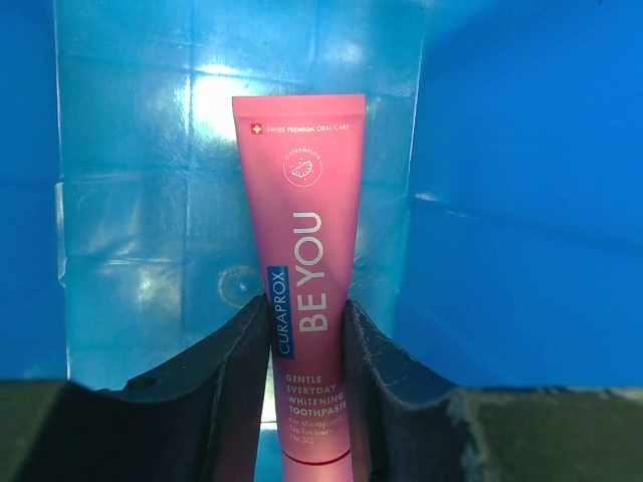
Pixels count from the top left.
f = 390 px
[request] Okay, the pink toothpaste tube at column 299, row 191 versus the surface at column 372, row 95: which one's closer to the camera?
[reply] The pink toothpaste tube at column 299, row 191, it seems.
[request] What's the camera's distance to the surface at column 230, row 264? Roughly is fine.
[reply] The surface at column 230, row 264 sits about 148mm away.
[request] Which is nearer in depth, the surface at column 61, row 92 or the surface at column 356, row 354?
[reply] The surface at column 356, row 354 is nearer.
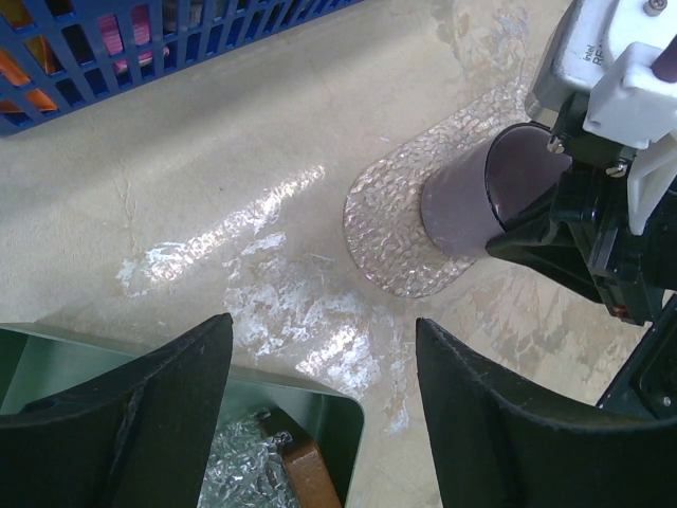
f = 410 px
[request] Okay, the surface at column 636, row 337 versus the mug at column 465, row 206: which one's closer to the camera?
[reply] The mug at column 465, row 206, it seems.
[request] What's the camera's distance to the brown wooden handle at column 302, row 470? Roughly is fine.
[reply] The brown wooden handle at column 302, row 470 sits about 208mm away.
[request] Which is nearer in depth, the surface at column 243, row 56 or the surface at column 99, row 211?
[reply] The surface at column 99, row 211 is nearer.
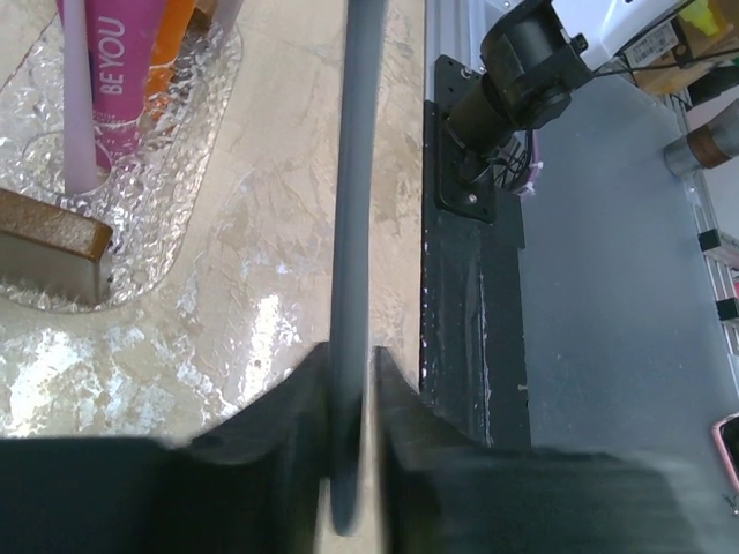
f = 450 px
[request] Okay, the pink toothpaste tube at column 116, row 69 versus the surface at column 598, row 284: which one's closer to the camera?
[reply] The pink toothpaste tube at column 116, row 69, it seems.
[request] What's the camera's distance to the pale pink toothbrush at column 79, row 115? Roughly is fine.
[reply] The pale pink toothbrush at column 79, row 115 sits about 210mm away.
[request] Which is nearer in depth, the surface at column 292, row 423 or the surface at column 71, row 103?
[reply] The surface at column 292, row 423 is nearer.
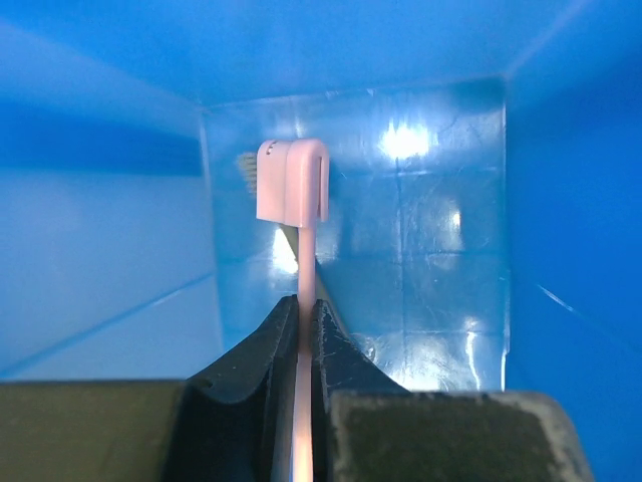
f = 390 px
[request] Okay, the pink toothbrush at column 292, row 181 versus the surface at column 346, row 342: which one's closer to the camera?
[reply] The surface at column 346, row 342, it seems.
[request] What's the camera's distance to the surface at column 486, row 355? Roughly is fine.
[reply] The surface at column 486, row 355 sits about 163mm away.
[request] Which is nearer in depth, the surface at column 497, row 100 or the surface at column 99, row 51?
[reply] The surface at column 99, row 51 is nearer.
